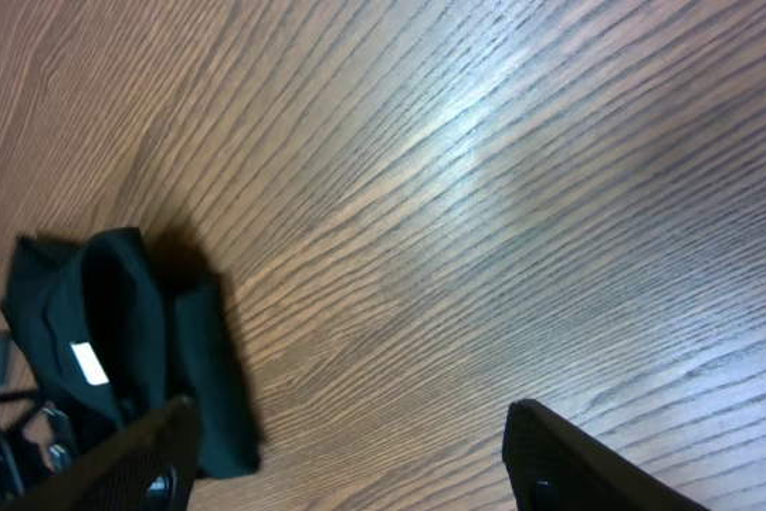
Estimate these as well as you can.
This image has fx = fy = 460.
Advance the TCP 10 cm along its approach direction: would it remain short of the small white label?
yes
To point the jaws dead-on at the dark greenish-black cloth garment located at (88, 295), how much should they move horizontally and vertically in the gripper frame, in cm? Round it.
17 cm left / 8 cm down
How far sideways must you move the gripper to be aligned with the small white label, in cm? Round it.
17 cm left
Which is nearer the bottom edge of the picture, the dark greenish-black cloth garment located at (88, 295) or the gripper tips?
the gripper tips
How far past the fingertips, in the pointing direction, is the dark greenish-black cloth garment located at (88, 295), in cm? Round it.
19 cm
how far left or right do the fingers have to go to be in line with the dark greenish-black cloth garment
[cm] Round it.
17 cm left
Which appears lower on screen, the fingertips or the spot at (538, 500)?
the spot at (538, 500)
